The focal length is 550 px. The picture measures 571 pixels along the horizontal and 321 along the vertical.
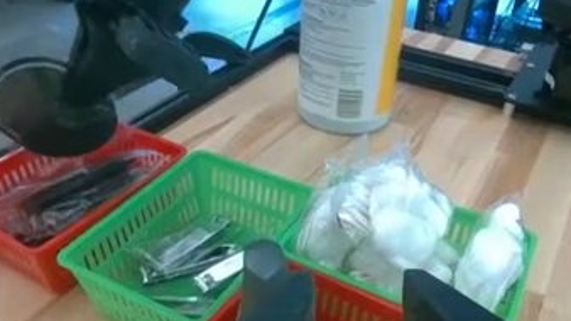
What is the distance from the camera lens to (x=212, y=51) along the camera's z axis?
0.70m

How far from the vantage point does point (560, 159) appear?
1.833 ft

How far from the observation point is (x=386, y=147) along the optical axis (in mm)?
573

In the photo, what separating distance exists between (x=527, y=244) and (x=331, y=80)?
27.3cm

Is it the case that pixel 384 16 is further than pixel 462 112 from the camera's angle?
No

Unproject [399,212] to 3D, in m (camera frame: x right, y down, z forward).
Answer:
(0.071, 0.032, 0.333)

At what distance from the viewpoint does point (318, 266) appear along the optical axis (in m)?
0.34

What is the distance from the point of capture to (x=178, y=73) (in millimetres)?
343

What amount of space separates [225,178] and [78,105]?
4.79 inches

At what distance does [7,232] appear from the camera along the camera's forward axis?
377mm

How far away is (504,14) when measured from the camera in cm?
282.3

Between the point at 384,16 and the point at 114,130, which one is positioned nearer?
the point at 114,130

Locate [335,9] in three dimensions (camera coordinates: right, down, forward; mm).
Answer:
(48, -142, 525)

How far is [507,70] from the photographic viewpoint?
2.306ft

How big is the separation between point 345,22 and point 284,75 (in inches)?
7.81

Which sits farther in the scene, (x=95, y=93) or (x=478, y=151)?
(x=478, y=151)

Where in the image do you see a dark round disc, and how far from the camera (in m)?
(39, 108), 0.403 m

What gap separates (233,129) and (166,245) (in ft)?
0.73
